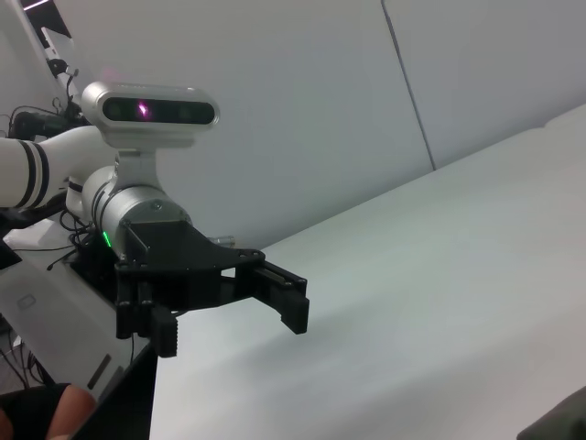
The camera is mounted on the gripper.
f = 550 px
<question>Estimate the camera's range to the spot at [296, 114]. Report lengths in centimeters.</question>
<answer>81.9 centimeters</answer>
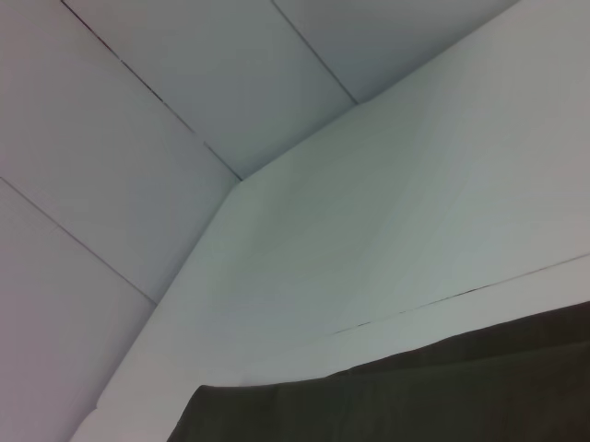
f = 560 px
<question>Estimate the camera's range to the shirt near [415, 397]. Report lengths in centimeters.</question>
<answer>41.1 centimeters</answer>
